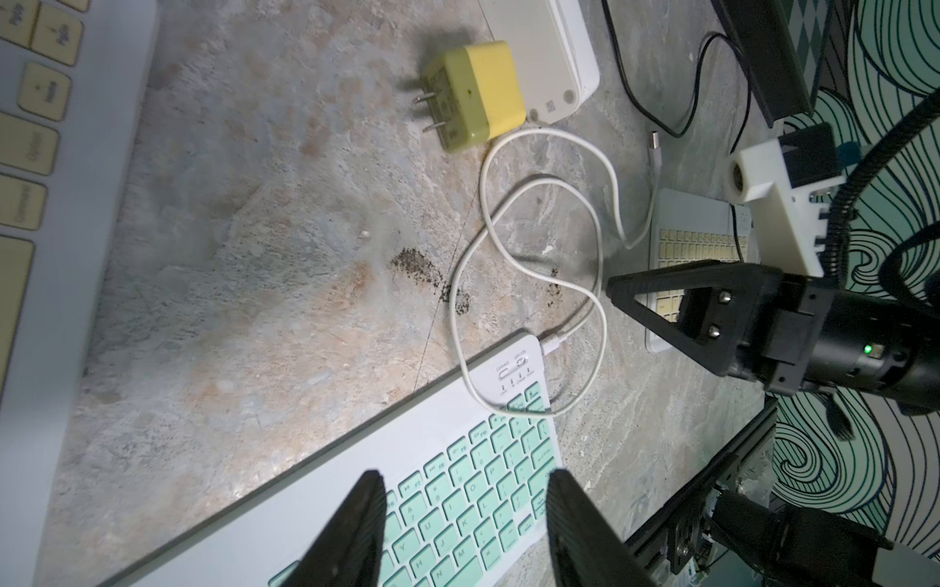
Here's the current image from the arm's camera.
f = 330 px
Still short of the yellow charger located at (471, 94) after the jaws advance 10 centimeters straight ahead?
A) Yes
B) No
A) Yes
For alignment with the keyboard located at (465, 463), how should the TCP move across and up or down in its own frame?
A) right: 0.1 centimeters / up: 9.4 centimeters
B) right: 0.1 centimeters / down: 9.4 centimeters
B) right: 0.1 centimeters / down: 9.4 centimeters
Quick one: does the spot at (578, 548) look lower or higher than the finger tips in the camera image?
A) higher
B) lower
B) lower
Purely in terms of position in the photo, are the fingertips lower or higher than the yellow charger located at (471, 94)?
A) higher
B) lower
B) lower
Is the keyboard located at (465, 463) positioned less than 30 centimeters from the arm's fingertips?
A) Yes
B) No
A) Yes
